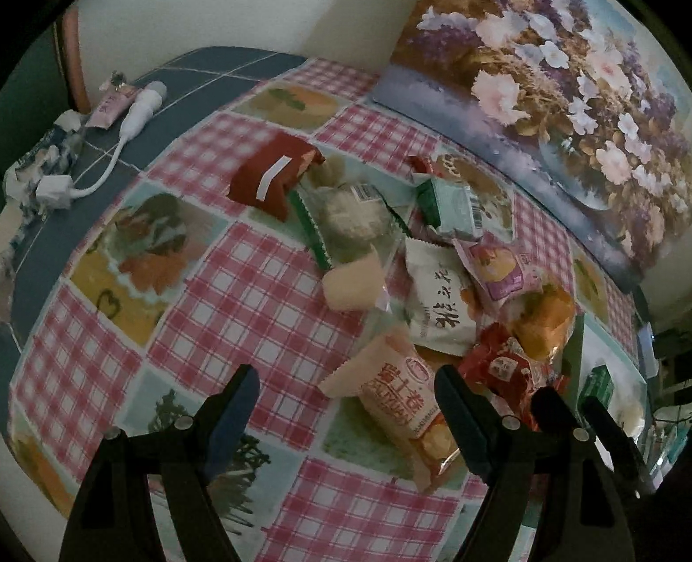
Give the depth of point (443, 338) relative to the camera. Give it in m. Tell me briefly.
The range from the camera to point (443, 338) is 0.172 m.

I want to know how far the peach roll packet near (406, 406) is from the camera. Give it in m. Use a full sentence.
The camera is separated from the peach roll packet near (406, 406) by 0.128 m.

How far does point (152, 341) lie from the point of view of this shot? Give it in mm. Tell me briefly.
The z-distance from the camera to point (152, 341) is 143 mm.

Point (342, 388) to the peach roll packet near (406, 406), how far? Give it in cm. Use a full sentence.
The actual distance between point (342, 388) and the peach roll packet near (406, 406) is close to 3.7 cm.

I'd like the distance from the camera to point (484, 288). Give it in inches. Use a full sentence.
From where the picture was taken, point (484, 288) is about 7.3 in away.

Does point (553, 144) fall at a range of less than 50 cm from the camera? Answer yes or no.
yes

